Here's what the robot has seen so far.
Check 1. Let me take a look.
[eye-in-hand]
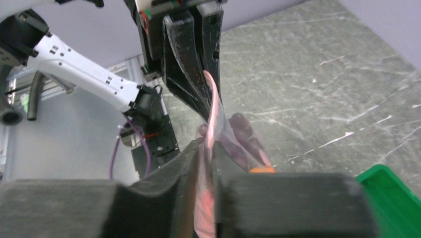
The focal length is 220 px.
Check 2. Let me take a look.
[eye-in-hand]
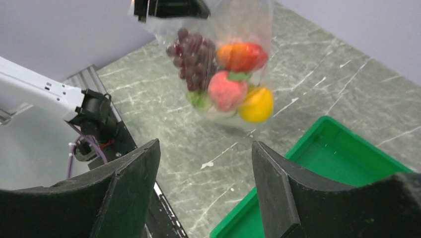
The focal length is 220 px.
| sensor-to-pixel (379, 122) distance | 0.534 m |
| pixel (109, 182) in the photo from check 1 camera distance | 0.033 m |
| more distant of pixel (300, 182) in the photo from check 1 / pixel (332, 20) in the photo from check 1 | pixel (332, 20) in the photo from check 1 |
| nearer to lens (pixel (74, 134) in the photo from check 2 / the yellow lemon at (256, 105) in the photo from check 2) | the yellow lemon at (256, 105) in the photo from check 2 |
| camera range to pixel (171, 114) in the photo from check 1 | 0.641 m |
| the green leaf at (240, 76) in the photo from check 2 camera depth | 0.388 m |
